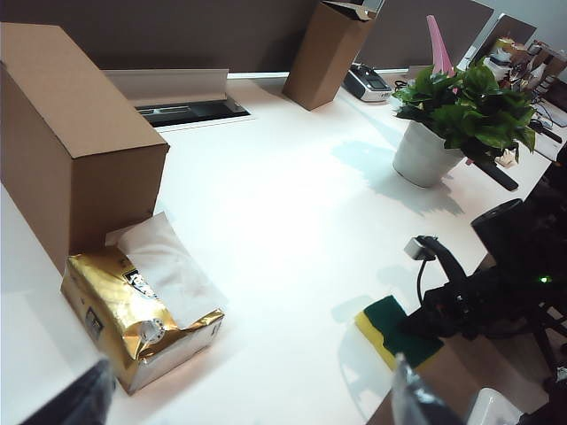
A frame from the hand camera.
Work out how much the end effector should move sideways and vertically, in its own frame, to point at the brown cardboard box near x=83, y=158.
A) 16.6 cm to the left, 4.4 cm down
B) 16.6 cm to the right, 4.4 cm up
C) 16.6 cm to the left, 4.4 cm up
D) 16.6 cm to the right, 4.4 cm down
A)
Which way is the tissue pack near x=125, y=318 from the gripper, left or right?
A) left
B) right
A)
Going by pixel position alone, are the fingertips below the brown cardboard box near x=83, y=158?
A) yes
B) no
A)
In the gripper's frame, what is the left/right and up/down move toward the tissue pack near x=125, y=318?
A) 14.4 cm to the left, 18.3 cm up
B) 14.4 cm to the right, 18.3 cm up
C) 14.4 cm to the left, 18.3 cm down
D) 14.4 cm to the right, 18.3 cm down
C)
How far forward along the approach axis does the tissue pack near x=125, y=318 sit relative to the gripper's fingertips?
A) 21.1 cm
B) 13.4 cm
A)
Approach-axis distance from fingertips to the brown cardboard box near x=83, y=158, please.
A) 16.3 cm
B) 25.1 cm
B)
